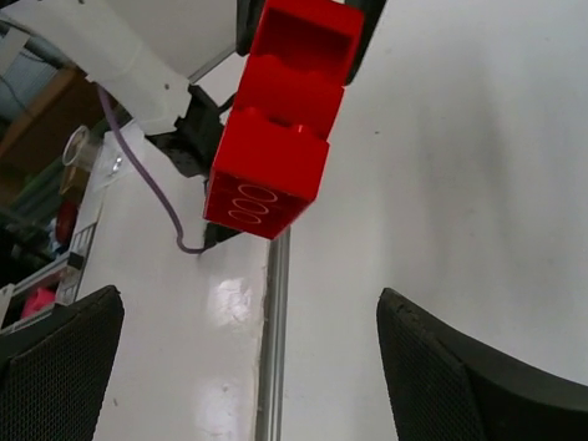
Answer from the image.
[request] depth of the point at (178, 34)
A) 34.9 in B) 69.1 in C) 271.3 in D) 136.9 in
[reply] A) 34.9 in
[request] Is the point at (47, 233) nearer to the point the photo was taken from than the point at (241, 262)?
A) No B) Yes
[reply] A) No
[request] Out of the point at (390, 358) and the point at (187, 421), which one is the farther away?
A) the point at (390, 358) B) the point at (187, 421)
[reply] B) the point at (187, 421)
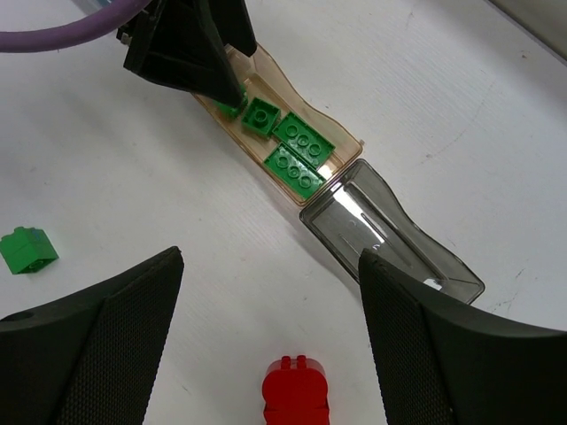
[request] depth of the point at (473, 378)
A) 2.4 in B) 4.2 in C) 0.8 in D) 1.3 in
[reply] A) 2.4 in
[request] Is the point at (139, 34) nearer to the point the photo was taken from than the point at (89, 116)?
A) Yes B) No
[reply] A) Yes
